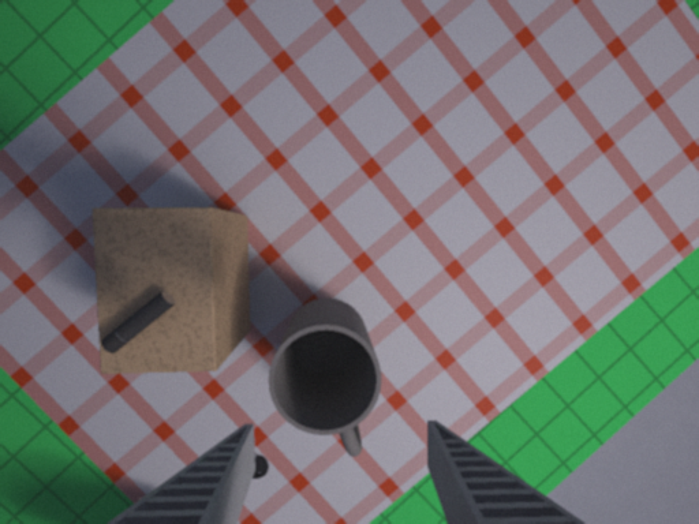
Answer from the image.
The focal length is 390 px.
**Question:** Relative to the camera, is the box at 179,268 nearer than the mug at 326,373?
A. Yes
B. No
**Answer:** A

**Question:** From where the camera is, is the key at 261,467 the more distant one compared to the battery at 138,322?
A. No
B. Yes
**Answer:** B

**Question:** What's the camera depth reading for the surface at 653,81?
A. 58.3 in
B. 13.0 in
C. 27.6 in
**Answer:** B

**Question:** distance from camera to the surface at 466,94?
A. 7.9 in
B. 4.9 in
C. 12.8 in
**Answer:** C

